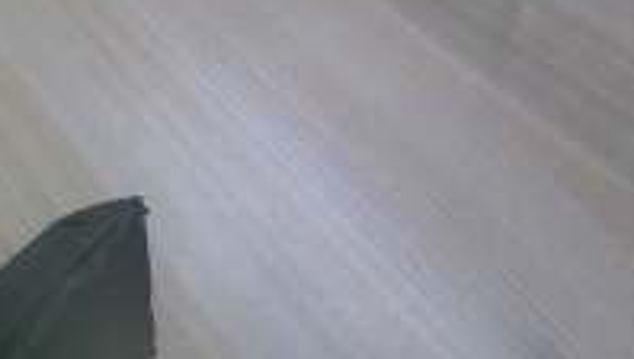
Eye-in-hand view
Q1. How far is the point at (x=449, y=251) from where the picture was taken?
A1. 13.9 cm

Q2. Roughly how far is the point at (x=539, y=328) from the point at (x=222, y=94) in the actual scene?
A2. 8.8 cm

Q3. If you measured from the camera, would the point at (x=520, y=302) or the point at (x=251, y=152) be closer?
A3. The point at (x=520, y=302)

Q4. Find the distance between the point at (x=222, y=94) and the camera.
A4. 16.5 cm

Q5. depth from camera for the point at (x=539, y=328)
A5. 12.9 cm

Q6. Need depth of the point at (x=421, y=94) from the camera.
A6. 16.2 cm

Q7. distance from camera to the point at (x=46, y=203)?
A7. 15.1 cm

